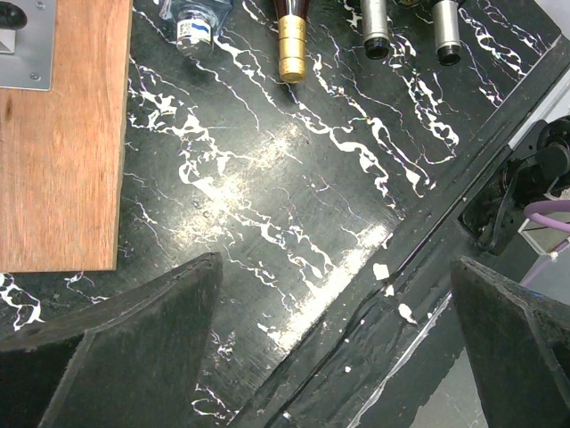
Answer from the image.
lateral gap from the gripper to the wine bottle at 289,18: 5cm to the left
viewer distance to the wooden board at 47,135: 36cm
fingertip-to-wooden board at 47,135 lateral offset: 27cm to the left
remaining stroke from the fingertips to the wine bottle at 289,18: 33cm
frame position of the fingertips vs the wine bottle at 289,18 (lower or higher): lower
